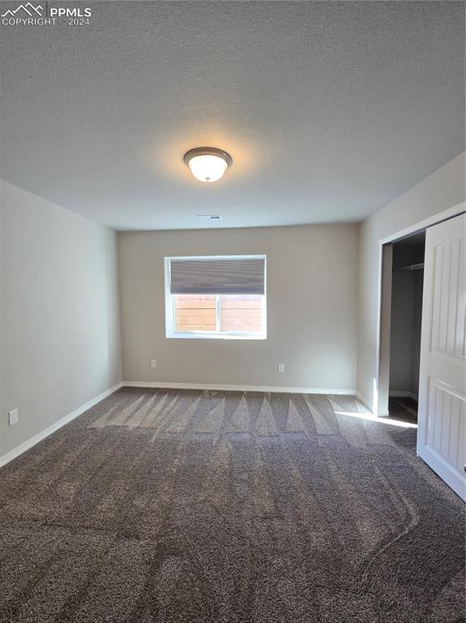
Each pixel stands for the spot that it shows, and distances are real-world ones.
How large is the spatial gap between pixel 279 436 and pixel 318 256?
253 cm

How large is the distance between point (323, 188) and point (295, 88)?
1364mm

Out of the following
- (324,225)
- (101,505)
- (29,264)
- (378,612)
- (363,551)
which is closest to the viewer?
(378,612)

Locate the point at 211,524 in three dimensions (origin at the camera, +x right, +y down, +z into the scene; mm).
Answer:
(-142, 1379, 1721)

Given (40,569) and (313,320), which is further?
(313,320)

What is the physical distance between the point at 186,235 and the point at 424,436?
150 inches

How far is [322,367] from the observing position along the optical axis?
13.2 feet

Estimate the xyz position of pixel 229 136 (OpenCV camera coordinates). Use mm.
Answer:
(-21, -1122, 1705)

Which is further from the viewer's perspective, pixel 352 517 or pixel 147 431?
pixel 147 431

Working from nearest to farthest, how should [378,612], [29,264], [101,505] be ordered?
[378,612] < [101,505] < [29,264]

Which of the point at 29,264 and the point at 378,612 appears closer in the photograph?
the point at 378,612

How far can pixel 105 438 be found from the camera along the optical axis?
2.79 m

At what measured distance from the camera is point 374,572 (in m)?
1.42

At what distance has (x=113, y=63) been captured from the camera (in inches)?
45.9

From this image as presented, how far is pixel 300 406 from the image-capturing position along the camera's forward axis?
3.56 meters

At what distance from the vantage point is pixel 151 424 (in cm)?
308

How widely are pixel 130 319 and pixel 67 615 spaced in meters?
3.48

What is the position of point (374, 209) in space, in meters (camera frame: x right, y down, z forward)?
(1.70, -1.23, 3.21)

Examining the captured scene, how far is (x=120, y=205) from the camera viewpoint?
3.01 meters

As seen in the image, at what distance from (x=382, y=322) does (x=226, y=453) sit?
91.8 inches

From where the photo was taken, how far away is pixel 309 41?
1.08m

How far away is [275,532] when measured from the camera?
5.44ft

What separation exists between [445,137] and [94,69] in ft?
6.77
